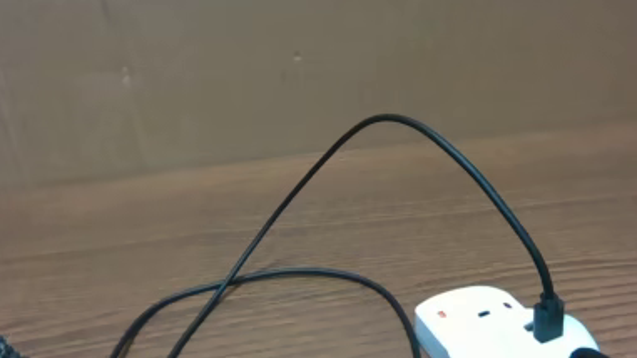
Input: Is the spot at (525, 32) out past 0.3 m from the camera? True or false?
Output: true
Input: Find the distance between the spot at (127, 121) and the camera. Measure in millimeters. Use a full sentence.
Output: The spot at (127, 121) has a depth from the camera of 619 mm.
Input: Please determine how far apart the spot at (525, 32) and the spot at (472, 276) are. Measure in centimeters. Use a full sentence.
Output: The spot at (472, 276) lies at a distance from the spot at (525, 32) of about 32.7 cm.
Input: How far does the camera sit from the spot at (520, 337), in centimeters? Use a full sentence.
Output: The spot at (520, 337) sits 26.9 cm from the camera.
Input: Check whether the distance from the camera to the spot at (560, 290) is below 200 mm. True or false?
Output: false
